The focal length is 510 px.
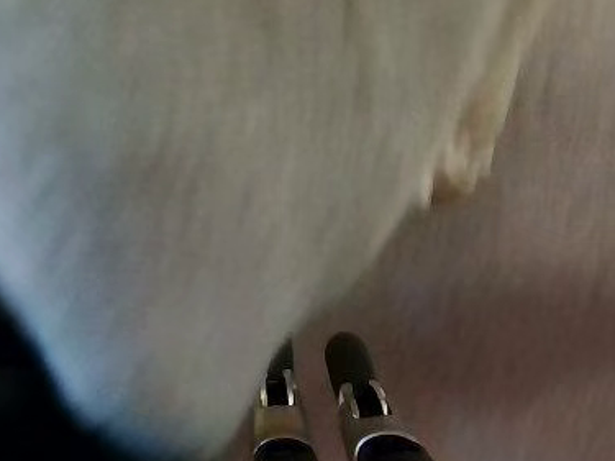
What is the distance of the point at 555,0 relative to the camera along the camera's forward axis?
0.331m

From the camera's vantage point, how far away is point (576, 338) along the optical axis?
0.337 metres

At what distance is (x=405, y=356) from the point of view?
0.349 metres

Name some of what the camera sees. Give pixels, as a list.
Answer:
- cushion (174, 105)

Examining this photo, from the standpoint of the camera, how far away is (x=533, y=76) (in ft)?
1.090

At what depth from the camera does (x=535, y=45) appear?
0.333 meters

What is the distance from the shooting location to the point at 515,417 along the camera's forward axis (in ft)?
1.127
